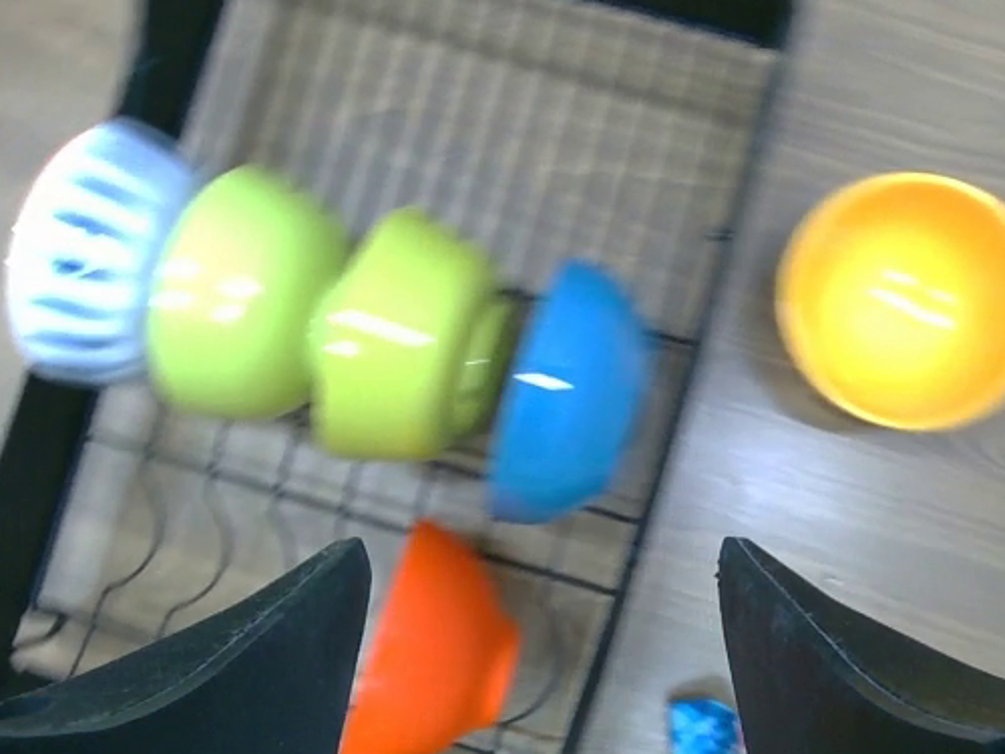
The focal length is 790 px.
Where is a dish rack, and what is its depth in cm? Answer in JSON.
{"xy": [563, 113], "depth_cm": 40.7}
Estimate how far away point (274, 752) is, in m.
0.101
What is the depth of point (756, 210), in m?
0.402
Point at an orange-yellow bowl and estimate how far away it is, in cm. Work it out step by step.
Pixel: (913, 278)
Endpoints: (915, 173), (915, 429)
Size in pixels = 429 − 173 = 256 px
Actual size ≈ 11.3 cm
Distance = focal length × actual size ÷ size in pixels = 790 × 11.3 ÷ 256 = 34.9 cm
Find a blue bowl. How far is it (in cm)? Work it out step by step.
Pixel: (581, 364)
Endpoints: (528, 522), (613, 277)
Size in pixels = √((613 − 528)² + (522 − 277)²) = 259 px
Actual size ≈ 10.3 cm
Distance = focal length × actual size ÷ size in pixels = 790 × 10.3 ÷ 259 = 31.4 cm
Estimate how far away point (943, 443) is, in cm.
39.3
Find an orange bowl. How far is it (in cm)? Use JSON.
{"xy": [435, 682], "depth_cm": 29.8}
